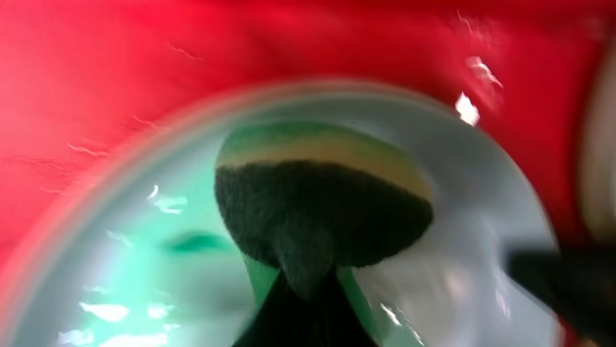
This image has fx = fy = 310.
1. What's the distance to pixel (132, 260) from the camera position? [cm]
The depth is 9.2 cm.
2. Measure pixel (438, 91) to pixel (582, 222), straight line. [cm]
Best guess: 10.5 cm.
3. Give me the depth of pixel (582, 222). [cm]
I'd estimate 14.9 cm.
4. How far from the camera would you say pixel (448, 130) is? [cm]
11.0 cm from the camera.
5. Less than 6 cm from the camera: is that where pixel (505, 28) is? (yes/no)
no
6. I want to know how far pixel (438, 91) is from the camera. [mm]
The camera is 118 mm from pixel (438, 91).
